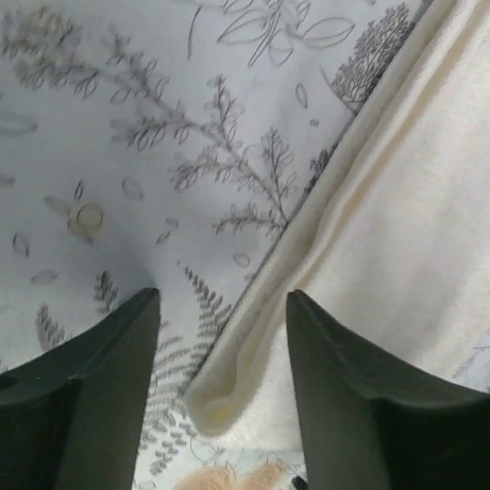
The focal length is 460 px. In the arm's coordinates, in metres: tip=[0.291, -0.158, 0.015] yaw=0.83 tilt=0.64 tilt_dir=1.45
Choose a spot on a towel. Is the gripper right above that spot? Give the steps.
Towel: at (479, 141)
Where the gripper would land: (202, 279)
Gap right in the image ≈ 0.124 m
Gap up in the image ≈ 0.033 m
Image right, in the arm's axes = (cos(yaw), sin(yaw)) = (cos(0.83), sin(0.83)) = (0.675, 0.738)
Image up, in the arm's axes = (-sin(yaw), cos(yaw)) = (-0.738, 0.675)
Move = gap right × image right + gap up × image up = 0.124 × (0.675, 0.738) + 0.033 × (-0.738, 0.675) = (0.059, 0.114) m
Target = tip + move = (0.291, -0.158) + (0.059, 0.114) = (0.350, -0.044) m
Distance to move = √(0.059² + 0.114²) = 0.128 m
Lined up (within 0.02 m)? 0.128 ≥ 0.02, so no
